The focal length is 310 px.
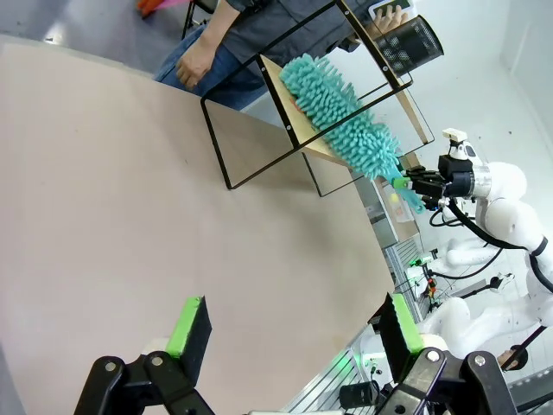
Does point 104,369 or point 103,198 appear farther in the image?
point 103,198

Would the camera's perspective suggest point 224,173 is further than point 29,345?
Yes

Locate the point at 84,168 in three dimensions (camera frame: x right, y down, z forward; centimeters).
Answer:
(-26.0, -7.3, 34.7)

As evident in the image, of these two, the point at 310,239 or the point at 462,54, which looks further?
the point at 462,54

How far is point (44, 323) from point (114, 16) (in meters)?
1.847

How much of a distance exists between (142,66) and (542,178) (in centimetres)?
306.2

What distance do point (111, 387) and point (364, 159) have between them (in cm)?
53.5

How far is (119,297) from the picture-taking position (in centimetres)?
32.1

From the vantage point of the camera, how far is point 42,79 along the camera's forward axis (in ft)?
1.054

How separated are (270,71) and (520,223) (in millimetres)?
578

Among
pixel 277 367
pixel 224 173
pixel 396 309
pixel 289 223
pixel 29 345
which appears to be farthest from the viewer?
pixel 289 223

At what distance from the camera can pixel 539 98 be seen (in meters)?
1.915

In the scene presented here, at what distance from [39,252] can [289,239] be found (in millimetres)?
517

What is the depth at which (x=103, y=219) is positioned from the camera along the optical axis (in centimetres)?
34.5

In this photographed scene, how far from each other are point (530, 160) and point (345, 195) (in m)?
2.144

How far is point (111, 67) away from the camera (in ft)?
1.476

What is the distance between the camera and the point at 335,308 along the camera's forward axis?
0.738 meters

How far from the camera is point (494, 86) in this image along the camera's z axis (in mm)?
2267

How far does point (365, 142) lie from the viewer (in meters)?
0.529

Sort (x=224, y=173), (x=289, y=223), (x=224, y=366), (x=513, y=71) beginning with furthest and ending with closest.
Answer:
(x=513, y=71) → (x=289, y=223) → (x=224, y=173) → (x=224, y=366)

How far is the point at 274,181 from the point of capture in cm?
76.5

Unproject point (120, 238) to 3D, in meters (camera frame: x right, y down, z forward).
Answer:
(-0.204, 0.018, 0.357)

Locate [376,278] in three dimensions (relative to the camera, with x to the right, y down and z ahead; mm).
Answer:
(339, 199, 1086)
